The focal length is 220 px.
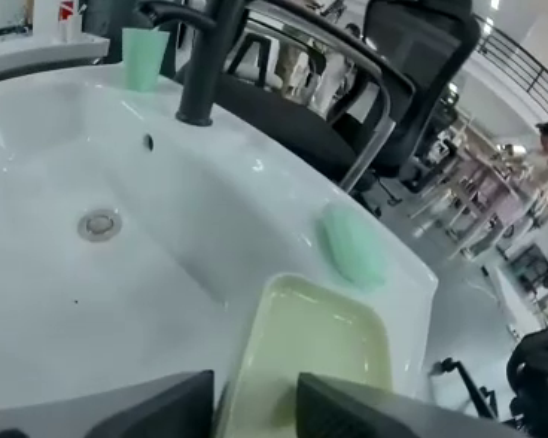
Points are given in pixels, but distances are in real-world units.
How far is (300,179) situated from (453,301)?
5.244 ft

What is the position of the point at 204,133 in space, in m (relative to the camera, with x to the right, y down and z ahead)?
(-0.081, -0.104, 0.261)

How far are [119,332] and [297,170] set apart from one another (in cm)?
25.4

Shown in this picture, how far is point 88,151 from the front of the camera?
12.28 inches

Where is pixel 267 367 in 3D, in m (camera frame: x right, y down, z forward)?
(-0.003, 0.075, 0.099)

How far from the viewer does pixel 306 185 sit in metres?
0.246

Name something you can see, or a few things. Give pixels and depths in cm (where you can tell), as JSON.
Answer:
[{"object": "black tap", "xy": [203, 14]}, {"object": "mint-green oval soap bar", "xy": [350, 248], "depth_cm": 18.2}]

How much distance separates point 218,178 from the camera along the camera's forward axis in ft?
0.695

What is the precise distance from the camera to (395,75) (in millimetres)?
336

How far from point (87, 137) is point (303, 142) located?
408 mm

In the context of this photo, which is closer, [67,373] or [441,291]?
[67,373]

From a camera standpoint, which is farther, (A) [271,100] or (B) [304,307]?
(A) [271,100]

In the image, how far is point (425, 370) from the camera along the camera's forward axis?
722 mm

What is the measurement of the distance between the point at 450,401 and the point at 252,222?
120.4cm

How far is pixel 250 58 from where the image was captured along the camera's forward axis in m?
1.074

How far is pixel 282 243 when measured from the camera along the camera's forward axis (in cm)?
18.1

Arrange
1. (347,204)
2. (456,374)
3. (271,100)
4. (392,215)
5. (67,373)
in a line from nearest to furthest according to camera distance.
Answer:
(67,373) < (347,204) < (271,100) < (456,374) < (392,215)

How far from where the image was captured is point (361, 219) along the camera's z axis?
216 mm
